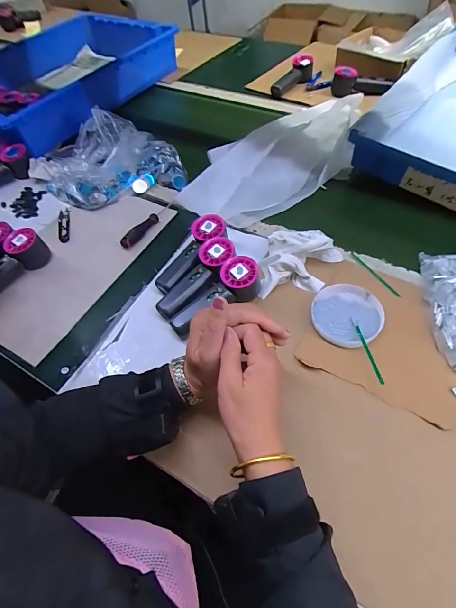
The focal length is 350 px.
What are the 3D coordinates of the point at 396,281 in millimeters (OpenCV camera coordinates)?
(266, -36, 548)

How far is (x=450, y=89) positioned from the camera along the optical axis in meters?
0.830

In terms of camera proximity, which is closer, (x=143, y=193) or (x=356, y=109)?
(x=143, y=193)

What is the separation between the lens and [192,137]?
93.6 cm

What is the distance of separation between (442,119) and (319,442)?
2.428 feet

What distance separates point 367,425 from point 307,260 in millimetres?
275

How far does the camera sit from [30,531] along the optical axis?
9.82 inches

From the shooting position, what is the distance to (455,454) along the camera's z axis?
400 millimetres

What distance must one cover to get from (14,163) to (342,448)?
86.3 centimetres

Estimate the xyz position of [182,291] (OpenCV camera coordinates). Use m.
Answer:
(-0.071, -0.019, 0.541)

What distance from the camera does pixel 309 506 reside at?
0.307m

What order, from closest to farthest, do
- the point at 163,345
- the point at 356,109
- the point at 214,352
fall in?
1. the point at 214,352
2. the point at 163,345
3. the point at 356,109

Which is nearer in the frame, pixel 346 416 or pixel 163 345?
pixel 346 416

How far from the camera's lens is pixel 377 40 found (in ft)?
3.309

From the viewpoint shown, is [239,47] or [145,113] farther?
[239,47]

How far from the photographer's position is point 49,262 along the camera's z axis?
63.2 centimetres

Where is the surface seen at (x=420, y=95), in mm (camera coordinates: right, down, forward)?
(409, -444, 738)

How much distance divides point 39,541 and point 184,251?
17.06 inches

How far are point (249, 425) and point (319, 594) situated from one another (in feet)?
0.428

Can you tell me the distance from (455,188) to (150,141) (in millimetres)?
625

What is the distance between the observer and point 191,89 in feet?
3.429

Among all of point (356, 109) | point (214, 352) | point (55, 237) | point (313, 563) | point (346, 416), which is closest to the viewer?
point (313, 563)

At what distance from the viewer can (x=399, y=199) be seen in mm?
675
